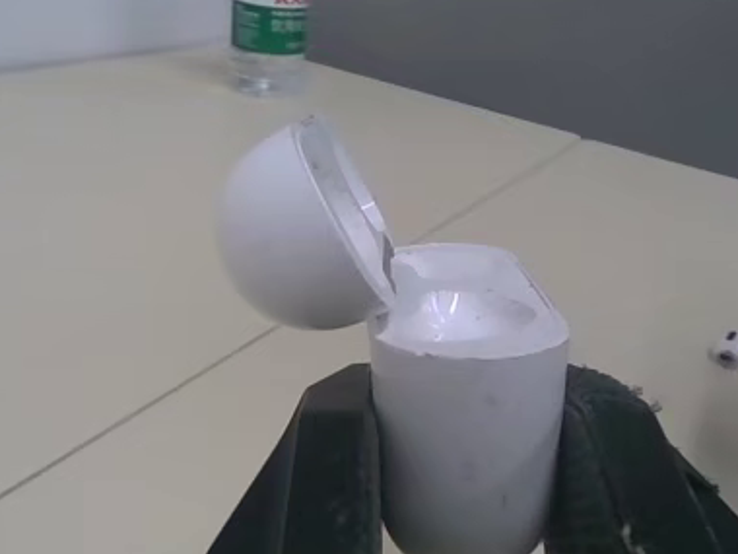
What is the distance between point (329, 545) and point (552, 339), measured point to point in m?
Roughly 0.029 m.
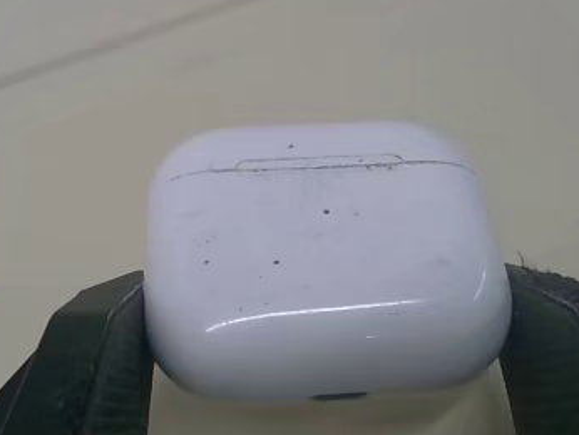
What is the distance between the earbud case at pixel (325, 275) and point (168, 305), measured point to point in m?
Roughly 0.020 m.
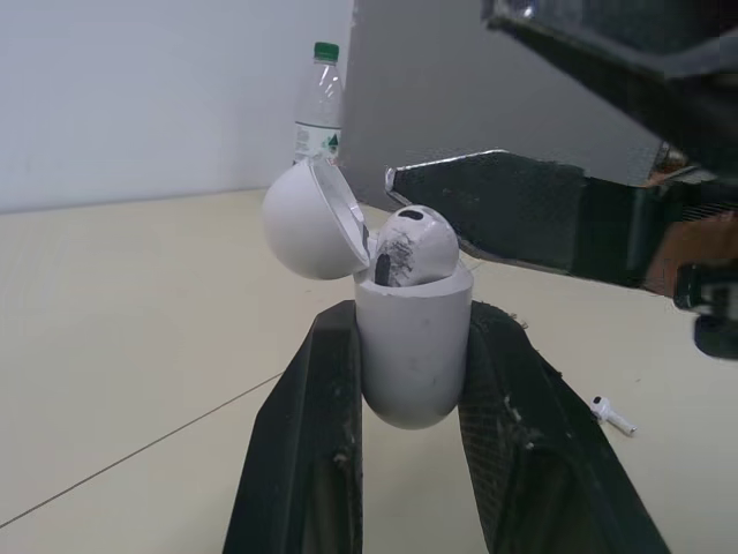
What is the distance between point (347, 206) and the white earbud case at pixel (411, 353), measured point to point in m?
Roughly 0.027 m.
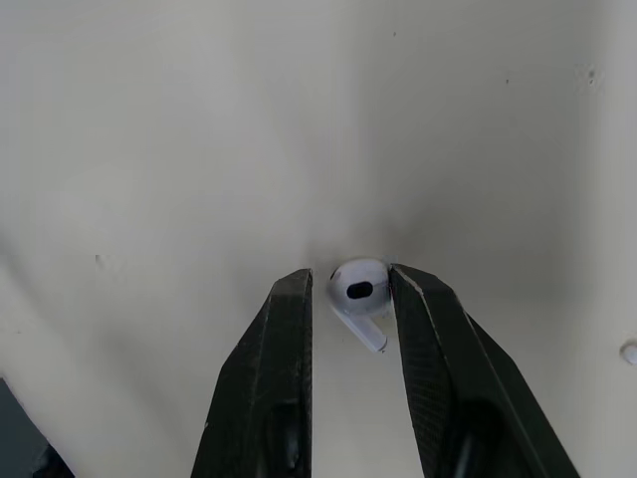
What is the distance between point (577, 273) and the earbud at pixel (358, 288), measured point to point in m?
Roughly 0.057 m.
